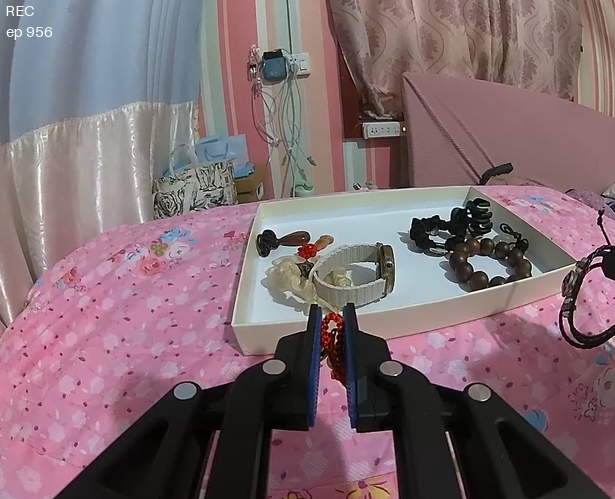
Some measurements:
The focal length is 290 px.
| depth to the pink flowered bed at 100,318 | 0.233 m |
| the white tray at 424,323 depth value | 0.197 m |
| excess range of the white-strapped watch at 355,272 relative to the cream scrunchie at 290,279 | 0.053 m |
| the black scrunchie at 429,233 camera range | 0.328 m |
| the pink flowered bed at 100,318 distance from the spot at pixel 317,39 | 1.077 m |
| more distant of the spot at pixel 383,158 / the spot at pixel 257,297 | the spot at pixel 383,158 |
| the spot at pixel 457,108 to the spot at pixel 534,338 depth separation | 0.724 m |
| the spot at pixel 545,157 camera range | 0.936 m |
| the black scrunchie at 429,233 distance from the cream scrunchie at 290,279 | 0.195 m |
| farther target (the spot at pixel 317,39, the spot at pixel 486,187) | the spot at pixel 317,39 |
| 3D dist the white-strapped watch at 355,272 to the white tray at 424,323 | 0.100 m |
